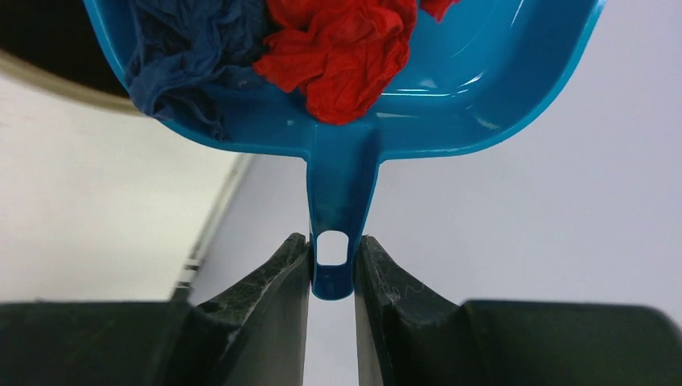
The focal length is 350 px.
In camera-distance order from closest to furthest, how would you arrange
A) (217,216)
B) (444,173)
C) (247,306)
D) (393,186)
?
(247,306) → (444,173) → (393,186) → (217,216)

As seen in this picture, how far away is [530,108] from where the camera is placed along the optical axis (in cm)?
9.4

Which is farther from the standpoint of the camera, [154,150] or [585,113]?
[154,150]

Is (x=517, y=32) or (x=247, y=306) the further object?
(x=517, y=32)

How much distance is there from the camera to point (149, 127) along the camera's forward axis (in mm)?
391

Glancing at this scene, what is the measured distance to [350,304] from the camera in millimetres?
392

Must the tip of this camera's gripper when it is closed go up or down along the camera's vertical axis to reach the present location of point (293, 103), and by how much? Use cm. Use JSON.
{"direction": "up", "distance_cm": 4.6}

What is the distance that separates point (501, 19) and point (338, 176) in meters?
0.067

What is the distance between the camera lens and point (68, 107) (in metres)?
0.333

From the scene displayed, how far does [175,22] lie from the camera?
3.32 inches

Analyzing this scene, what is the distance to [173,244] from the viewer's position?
479mm

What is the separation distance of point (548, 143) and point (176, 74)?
30.7 cm

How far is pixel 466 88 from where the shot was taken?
11.1cm

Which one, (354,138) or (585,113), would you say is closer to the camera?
(354,138)

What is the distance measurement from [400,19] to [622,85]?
0.933 feet

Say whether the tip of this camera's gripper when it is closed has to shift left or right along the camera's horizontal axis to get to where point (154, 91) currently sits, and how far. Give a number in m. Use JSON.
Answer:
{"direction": "left", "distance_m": 0.041}

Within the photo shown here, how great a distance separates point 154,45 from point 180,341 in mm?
77

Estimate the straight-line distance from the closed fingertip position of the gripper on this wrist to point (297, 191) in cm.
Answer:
32.7

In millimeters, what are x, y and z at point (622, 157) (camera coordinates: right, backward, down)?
(219, -265, -27)

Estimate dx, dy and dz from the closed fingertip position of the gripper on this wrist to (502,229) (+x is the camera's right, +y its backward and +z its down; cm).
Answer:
(14.8, -15.9, 1.5)

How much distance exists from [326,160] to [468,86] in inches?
2.01

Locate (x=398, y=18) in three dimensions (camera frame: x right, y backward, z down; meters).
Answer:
(0.015, -0.087, -0.044)

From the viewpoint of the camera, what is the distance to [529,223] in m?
0.296

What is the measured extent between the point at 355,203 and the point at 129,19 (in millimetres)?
79

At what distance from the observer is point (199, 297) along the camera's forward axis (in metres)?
0.558

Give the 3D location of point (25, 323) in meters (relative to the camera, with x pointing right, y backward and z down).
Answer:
(-0.030, -0.033, 0.013)

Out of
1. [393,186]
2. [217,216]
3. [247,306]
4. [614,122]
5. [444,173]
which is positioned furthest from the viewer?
[217,216]
